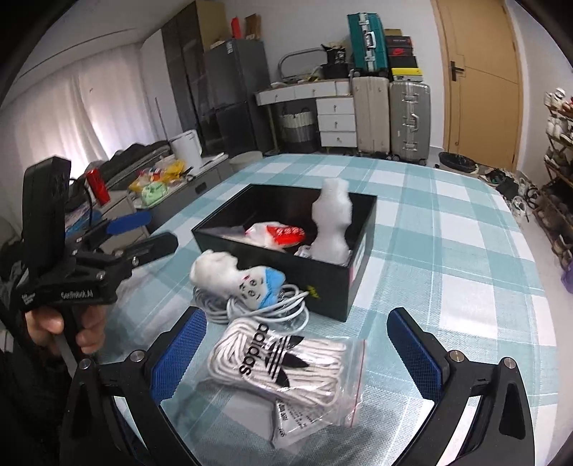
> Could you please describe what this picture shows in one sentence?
A black gripper reaches over a table holding an open box, some coiled cable and packaged items, in a room with suitcases, drawers and shelves in the background.
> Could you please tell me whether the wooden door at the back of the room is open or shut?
The wooden door is shut.
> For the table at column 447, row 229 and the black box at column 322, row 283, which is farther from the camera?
table
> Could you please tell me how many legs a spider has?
A spider has eight legs.
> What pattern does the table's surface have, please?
A grid of pale lines
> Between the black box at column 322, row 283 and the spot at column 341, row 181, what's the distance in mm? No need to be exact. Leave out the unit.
117
